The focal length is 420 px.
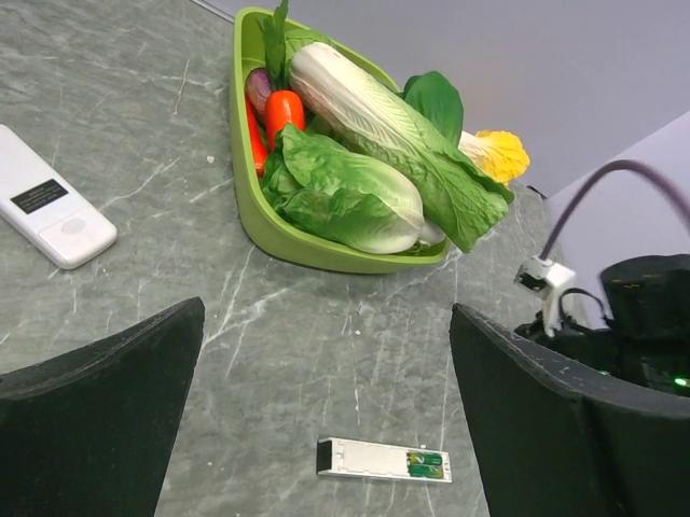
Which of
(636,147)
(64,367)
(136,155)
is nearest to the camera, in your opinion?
(64,367)

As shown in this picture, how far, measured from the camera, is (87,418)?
82mm

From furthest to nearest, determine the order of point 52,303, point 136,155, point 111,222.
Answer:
point 136,155, point 111,222, point 52,303

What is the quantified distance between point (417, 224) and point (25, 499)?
405 millimetres

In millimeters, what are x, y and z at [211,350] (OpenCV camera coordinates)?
(-118, 80, 376)

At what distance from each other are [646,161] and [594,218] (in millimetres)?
147

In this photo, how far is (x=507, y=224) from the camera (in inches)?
32.77

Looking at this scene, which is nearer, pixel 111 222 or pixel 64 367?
pixel 64 367

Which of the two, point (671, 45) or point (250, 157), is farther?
point (671, 45)

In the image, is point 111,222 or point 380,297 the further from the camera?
point 380,297

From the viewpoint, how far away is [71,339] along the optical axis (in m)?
0.318

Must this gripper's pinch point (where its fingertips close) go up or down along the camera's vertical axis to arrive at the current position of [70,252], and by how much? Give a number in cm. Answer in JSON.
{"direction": "up", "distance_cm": 2.4}

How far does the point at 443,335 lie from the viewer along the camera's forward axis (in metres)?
0.565

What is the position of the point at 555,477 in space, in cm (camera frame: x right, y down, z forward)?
(3.9, 3.9, 7.6)

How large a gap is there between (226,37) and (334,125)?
0.260 metres

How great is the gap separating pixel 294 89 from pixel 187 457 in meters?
0.397

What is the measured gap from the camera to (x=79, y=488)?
80 mm

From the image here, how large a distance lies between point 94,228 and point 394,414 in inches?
13.53

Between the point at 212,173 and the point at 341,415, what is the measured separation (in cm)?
29.4

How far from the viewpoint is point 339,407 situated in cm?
42.2

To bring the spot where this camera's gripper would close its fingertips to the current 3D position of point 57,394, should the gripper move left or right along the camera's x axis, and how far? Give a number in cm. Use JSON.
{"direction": "left", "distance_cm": 4.4}

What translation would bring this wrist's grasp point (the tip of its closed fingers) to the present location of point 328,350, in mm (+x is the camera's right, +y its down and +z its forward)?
(-10, 77, 298)

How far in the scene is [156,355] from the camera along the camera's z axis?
112 millimetres

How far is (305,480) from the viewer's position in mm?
368

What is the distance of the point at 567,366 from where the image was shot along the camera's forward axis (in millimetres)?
90

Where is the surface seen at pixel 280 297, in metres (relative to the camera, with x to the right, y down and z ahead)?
(-0.066, 0.039, 0.445)

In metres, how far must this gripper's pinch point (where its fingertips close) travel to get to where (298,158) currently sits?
0.256
